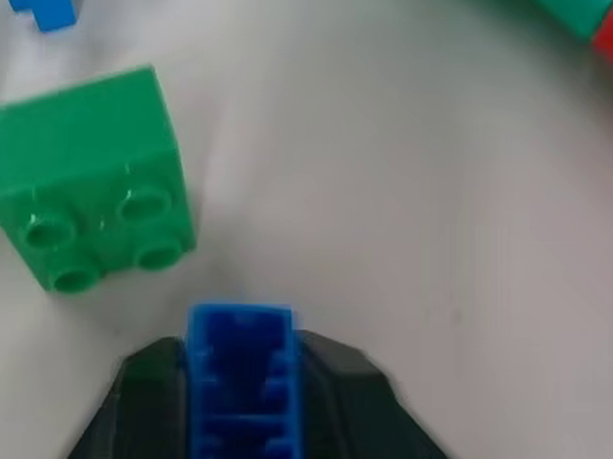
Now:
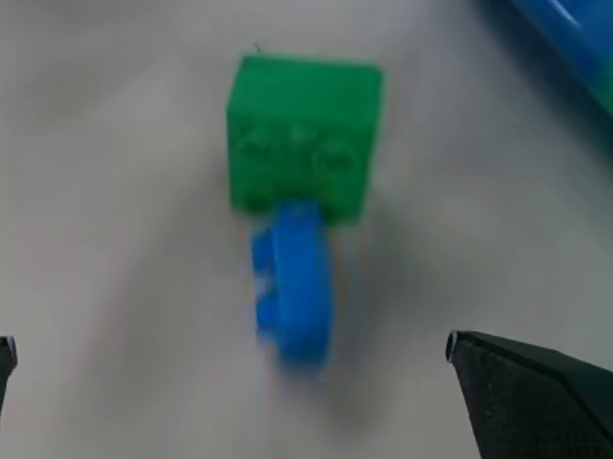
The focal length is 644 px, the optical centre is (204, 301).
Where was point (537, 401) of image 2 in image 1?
on the gripper
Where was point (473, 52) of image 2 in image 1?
out of view
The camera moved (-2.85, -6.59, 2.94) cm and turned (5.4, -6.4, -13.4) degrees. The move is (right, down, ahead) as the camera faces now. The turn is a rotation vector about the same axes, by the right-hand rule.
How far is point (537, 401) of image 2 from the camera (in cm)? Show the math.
Match in image 1: it moves with the camera, so can't triangulate
Estimated depth ~ 7.8 cm
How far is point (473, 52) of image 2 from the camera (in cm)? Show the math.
Match in image 1: out of view, so can't triangulate
Estimated depth ~ 19.4 cm
